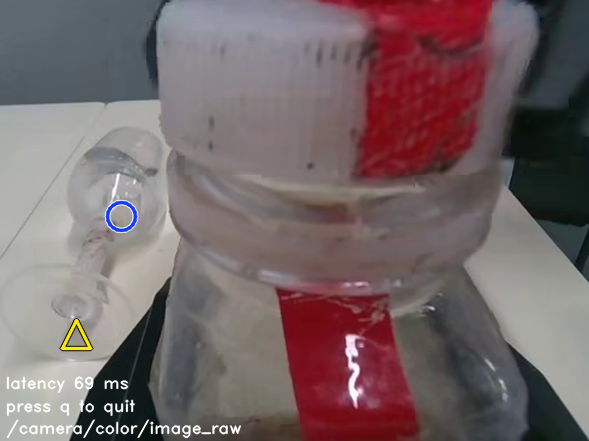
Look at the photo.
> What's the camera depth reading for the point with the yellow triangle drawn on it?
~10.8in
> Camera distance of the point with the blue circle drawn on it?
~13.6in
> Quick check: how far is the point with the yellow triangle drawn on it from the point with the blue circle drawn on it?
~4.0in
